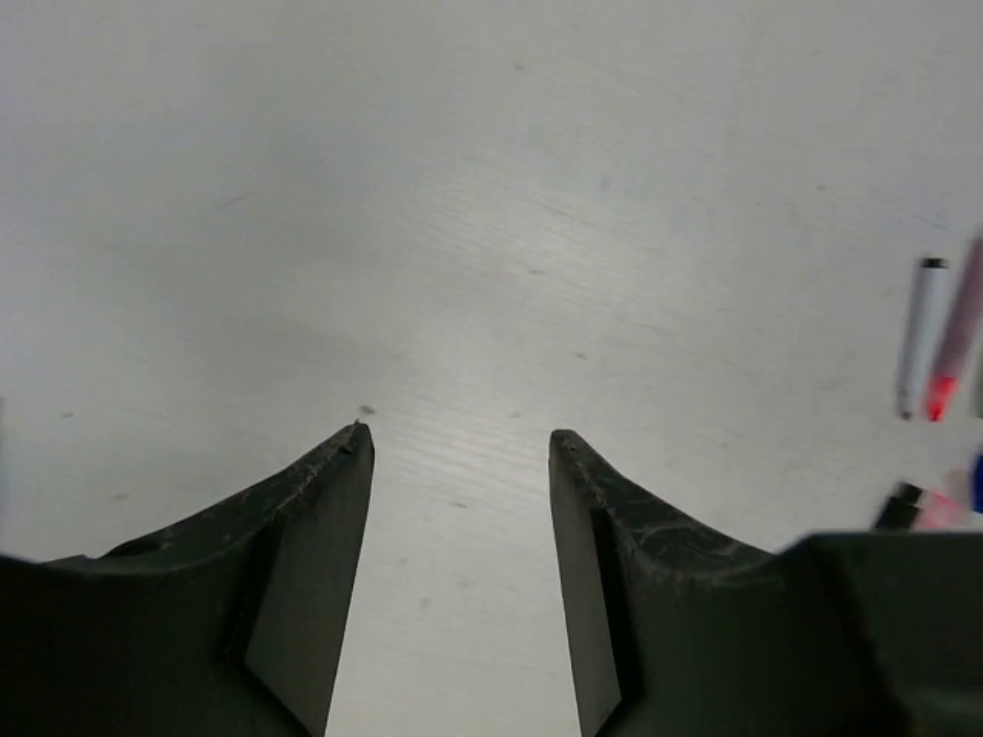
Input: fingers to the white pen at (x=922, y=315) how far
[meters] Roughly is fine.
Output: 0.30
